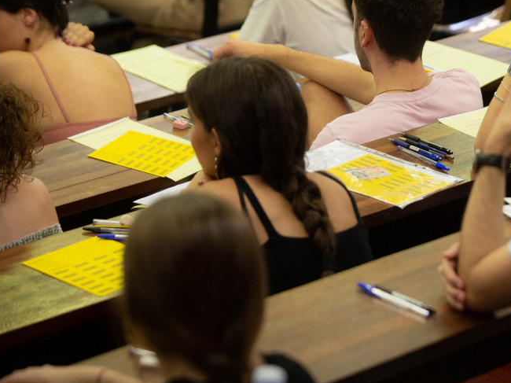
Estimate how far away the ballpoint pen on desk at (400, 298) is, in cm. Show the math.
Opposite edges: (357, 282), (433, 314)
True span: about 13.6 cm
Span in pixels = sqrt((433 - 357)^2 + (314 - 282)^2) = 82 px
Focal length: about 1920 px
Distance from the camera = focal length * true span / span in pixels = 1920 * 13.6 / 82 = 318.4 cm
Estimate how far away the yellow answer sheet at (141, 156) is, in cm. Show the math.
Opposite edges: (88, 155), (194, 153)
True span: about 27.0 cm
Span in pixels = sqrt((194 - 88)^2 + (155 - 153)^2) = 106 px
Distance from the camera = focal length * true span / span in pixels = 1920 * 27.0 / 106 = 489.1 cm
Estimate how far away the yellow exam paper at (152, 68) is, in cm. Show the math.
Opposite edges: (112, 55), (187, 83)
True span: about 26.3 cm
Span in pixels = sqrt((187 - 112)^2 + (83 - 55)^2) = 80 px
Distance from the camera = focal length * true span / span in pixels = 1920 * 26.3 / 80 = 631.2 cm
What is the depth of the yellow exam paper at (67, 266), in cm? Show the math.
Opposite edges: (39, 255), (120, 289)
True span: about 16.8 cm
Span in pixels = sqrt((120 - 39)^2 + (289 - 255)^2) = 88 px
Distance from the camera = focal length * true span / span in pixels = 1920 * 16.8 / 88 = 366.5 cm
